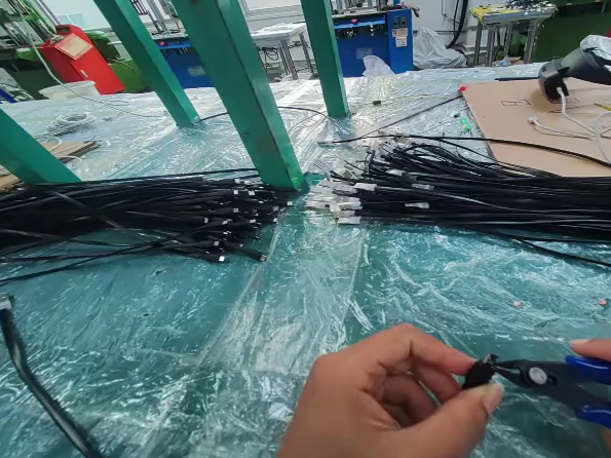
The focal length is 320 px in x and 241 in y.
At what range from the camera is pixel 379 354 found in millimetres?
152

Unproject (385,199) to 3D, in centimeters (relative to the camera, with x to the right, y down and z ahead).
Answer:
(10.0, -4.9, 38.2)

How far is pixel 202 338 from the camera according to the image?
0.31 meters

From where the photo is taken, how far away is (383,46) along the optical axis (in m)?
2.50

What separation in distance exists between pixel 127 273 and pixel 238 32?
0.34 m

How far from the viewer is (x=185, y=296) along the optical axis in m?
0.35

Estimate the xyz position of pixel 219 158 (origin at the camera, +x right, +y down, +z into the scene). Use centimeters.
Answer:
(-15.5, -17.7, 61.7)

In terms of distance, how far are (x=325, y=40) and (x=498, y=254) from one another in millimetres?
554

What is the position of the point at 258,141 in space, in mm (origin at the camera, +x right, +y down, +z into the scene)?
(-52, -135, 371)

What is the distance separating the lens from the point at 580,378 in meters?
0.14

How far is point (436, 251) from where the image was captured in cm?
31.8

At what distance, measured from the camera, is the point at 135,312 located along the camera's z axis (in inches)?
13.82

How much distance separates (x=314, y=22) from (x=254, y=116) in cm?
35.1

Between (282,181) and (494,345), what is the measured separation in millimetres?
316

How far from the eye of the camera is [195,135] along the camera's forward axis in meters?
0.75

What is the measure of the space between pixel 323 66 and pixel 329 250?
1.589 ft

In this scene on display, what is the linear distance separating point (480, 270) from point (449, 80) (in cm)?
78.8

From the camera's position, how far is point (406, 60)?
2.44 metres
